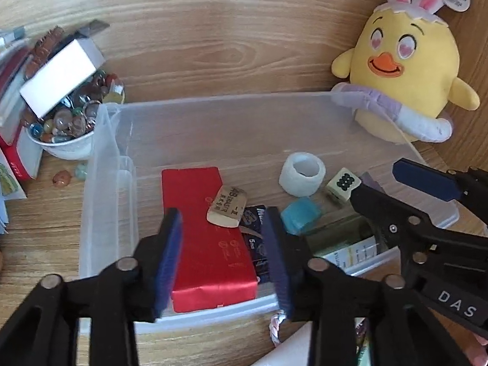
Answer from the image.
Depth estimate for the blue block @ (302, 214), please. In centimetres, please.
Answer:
18 centimetres
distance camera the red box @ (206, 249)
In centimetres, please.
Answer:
17 centimetres
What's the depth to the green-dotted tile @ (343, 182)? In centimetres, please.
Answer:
23 centimetres
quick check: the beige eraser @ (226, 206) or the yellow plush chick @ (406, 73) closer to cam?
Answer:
the beige eraser
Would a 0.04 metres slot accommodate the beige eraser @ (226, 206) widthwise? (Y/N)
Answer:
Y
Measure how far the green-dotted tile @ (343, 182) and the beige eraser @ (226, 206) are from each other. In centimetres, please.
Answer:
12 centimetres
